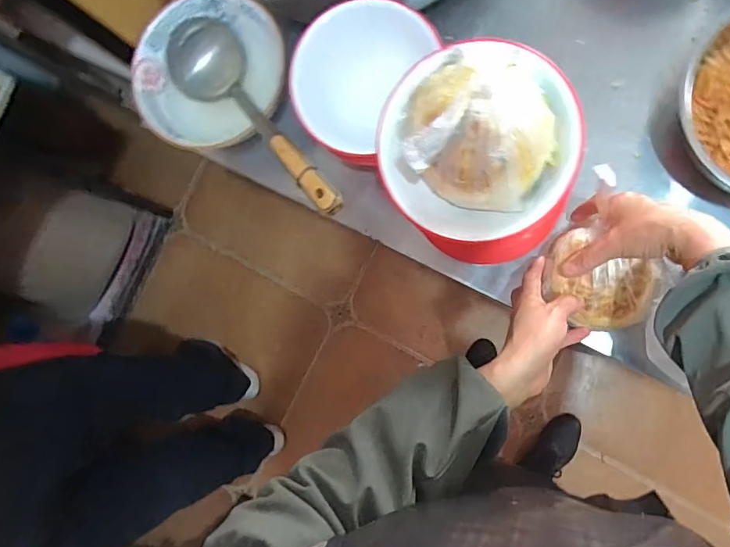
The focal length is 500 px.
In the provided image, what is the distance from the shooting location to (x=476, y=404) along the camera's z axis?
388 millimetres

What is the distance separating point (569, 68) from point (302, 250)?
1.011m

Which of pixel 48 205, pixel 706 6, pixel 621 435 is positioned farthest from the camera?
pixel 48 205

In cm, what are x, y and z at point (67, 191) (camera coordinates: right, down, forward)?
(-76.4, -20.9, 145.4)

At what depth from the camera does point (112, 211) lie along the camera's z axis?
1.579 m

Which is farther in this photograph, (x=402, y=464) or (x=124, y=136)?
(x=124, y=136)

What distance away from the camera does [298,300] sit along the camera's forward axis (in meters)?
1.509

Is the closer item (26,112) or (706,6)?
(706,6)

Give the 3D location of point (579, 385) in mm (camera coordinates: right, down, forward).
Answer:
(571, 298, 1259)

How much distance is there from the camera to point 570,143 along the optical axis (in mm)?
384

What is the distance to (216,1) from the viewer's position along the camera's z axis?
0.655 metres

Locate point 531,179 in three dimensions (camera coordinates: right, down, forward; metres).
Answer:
(0.131, -0.073, 0.384)

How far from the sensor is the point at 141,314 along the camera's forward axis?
1662mm

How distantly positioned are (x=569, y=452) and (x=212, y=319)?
1080 mm

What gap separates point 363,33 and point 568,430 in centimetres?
111.7

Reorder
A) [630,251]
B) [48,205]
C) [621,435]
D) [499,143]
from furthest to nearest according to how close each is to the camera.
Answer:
[48,205] → [621,435] → [630,251] → [499,143]

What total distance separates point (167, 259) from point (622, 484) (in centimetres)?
147.7

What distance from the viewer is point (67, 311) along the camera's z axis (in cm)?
161.1

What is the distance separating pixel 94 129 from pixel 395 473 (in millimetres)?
1703

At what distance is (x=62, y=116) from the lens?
5.428 ft

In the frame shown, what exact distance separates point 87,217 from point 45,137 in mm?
299

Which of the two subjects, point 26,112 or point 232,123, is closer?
point 232,123

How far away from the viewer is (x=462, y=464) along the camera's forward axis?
384 mm
